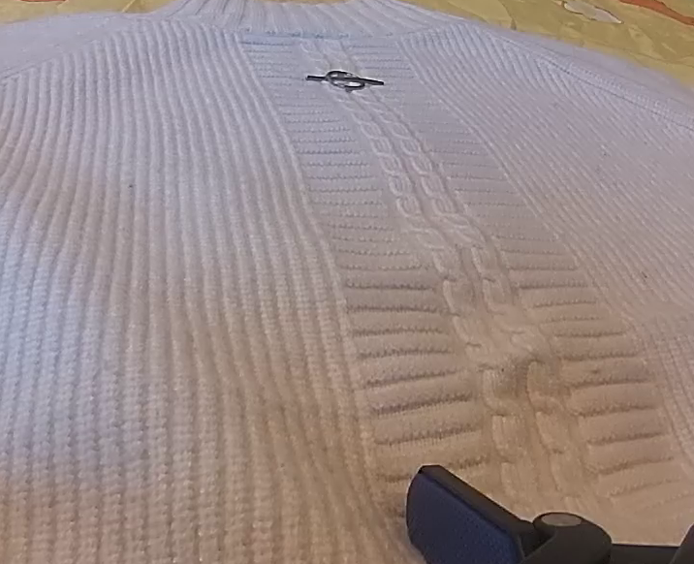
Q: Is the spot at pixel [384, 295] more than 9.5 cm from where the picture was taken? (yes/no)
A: Yes.
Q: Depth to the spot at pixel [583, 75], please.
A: 37.8 cm.
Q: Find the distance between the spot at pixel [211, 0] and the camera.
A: 38.6 cm.
